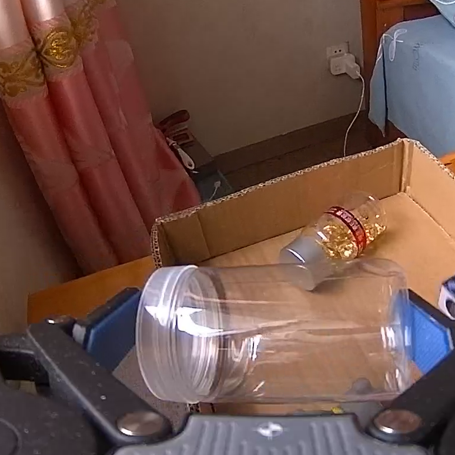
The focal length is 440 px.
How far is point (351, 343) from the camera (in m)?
0.125
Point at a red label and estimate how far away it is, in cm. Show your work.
Pixel: (341, 213)
Edge pixels: (334, 206), (365, 246)
Apparent size = √((365 - 334)² + (246 - 206)²) = 51 px
Real size ≈ 4.2 cm
Distance from the camera = focal length · real size / apparent size = 440 · 4.2 / 51 = 36.2 cm
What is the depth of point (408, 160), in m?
0.406
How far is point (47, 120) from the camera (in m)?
0.500
